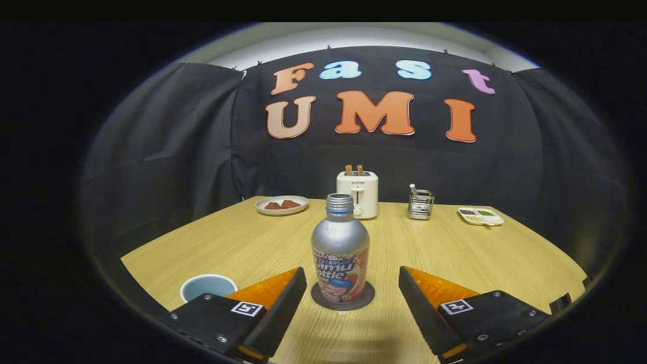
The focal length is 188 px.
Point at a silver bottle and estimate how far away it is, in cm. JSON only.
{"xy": [340, 257], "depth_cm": 19.3}
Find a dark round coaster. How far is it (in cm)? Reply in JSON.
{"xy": [344, 305], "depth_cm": 23.8}
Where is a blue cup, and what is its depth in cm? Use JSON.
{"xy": [207, 286], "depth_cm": 16.1}
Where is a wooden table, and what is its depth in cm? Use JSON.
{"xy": [479, 255], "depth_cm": 33.7}
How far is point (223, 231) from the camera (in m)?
0.468
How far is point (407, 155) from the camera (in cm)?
73.4
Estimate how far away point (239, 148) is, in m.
0.760
